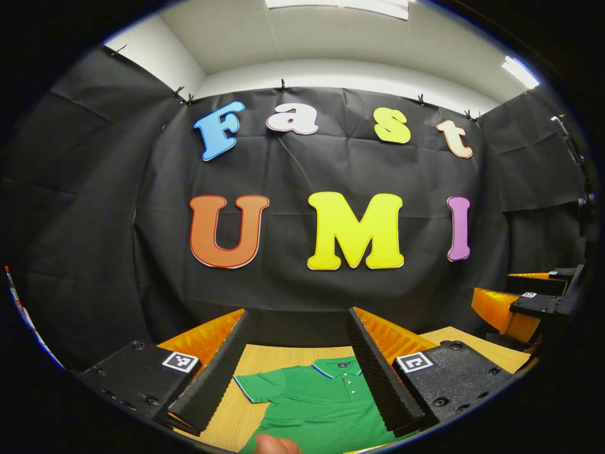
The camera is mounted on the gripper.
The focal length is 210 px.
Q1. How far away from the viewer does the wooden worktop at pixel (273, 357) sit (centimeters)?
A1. Approximately 48.9 centimeters.

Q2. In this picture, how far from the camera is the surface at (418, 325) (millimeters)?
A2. It's about 587 millimeters away.

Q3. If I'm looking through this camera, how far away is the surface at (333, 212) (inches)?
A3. About 25.8 inches from the camera.

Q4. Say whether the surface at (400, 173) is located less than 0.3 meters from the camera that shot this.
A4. No.

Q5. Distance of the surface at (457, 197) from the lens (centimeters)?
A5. Roughly 62.7 centimeters.

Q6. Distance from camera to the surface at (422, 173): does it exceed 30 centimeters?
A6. Yes.

